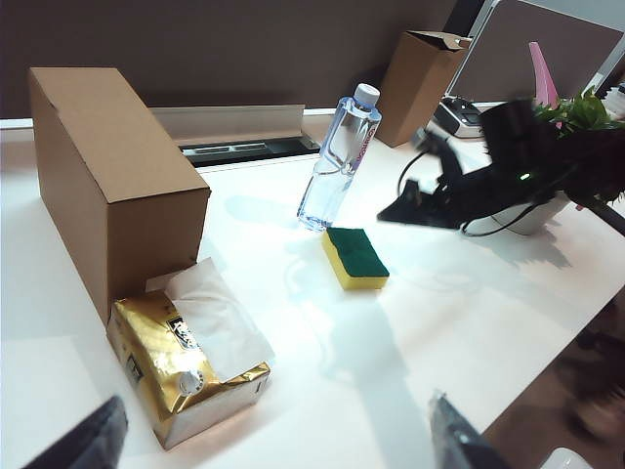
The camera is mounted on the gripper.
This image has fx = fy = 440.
<question>How far should the end effector advance along its axis to be level with the box at (124, 197)? Use a full sentence.</question>
<answer>For the fingertips to be even with the box at (124, 197), the arm must advance 26.9 centimeters.</answer>
<question>Checking alignment with the box at (124, 197): does the arm go left or right? Use a full sentence.</question>
<answer>With the gripper as reference, the box at (124, 197) sits to the left.</answer>
<question>Where is the gold tissue pack left-right relative to the gripper fingers, and how far? Use a full sentence.</question>
<answer>With respect to the gripper tips, the lateral displacement of the gold tissue pack is 11.1 centimeters left.</answer>
<question>Along the line the hand is pointing, how far ahead of the fingertips does the gold tissue pack lie? Use a full sentence.</question>
<answer>Along the gripper's pointing direction, the gold tissue pack lies ahead of the fingertips by 20.0 centimeters.</answer>
